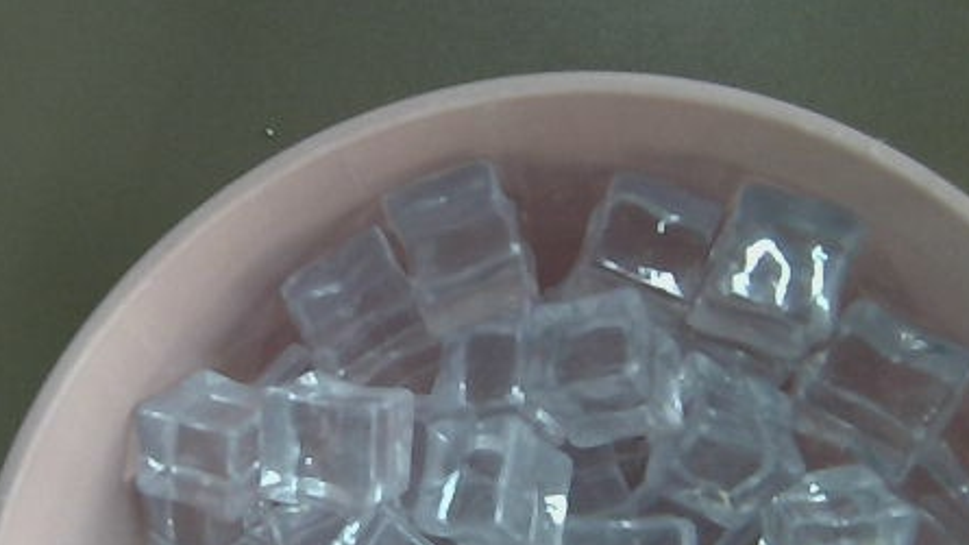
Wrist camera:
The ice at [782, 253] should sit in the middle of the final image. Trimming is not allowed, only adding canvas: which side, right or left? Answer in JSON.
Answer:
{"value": "right"}
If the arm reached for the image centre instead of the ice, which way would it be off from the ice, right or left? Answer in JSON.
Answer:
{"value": "left"}
